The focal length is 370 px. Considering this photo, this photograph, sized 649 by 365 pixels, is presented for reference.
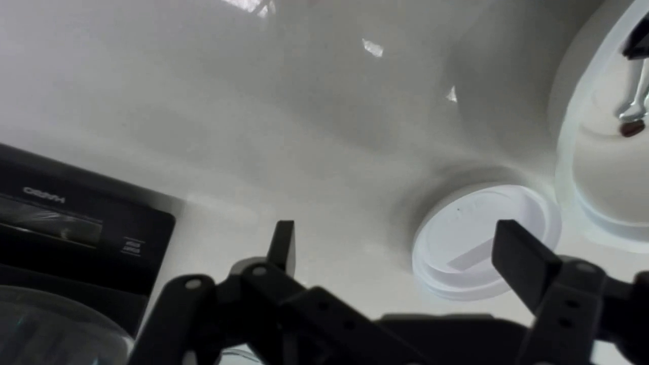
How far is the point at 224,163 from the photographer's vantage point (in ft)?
0.652

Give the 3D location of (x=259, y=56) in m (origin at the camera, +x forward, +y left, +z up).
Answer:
(0.172, 0.031, 0.059)

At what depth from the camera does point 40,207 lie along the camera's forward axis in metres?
0.185

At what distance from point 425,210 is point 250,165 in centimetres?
10.8

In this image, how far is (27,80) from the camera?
0.169 metres

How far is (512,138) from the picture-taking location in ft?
0.674

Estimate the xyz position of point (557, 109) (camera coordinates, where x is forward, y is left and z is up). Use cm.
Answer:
(15.7, -9.8, 3.2)

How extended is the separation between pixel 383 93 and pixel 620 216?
145mm

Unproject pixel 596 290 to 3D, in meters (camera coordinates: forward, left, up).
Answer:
(0.101, -0.073, -0.029)

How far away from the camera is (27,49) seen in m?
0.163

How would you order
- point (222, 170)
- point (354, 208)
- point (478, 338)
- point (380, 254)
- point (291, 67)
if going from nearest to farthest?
point (478, 338) → point (291, 67) → point (222, 170) → point (354, 208) → point (380, 254)

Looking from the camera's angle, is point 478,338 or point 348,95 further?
point 348,95

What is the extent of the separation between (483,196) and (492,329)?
14.4 cm

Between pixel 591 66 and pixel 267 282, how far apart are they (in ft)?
0.433

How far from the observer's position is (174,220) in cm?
19.6

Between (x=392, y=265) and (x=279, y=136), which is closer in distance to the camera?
(x=279, y=136)

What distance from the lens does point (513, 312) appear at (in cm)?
28.1

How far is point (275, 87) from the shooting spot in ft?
0.591

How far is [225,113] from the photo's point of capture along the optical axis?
7.28 inches

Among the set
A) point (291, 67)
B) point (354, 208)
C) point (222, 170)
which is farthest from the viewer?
point (354, 208)

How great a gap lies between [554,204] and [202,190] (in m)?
0.211

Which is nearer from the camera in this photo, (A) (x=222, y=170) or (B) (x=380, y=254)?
(A) (x=222, y=170)

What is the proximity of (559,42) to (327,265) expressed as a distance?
7.00 inches
